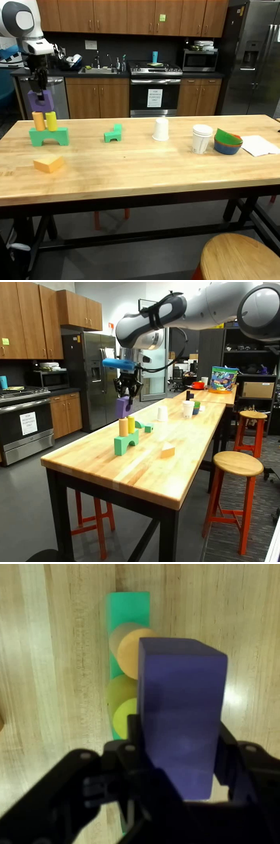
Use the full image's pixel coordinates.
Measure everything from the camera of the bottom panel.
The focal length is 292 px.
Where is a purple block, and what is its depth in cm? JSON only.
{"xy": [184, 691], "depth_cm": 13.9}
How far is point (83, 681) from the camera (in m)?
0.374
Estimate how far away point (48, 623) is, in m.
0.347
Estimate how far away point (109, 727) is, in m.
0.399
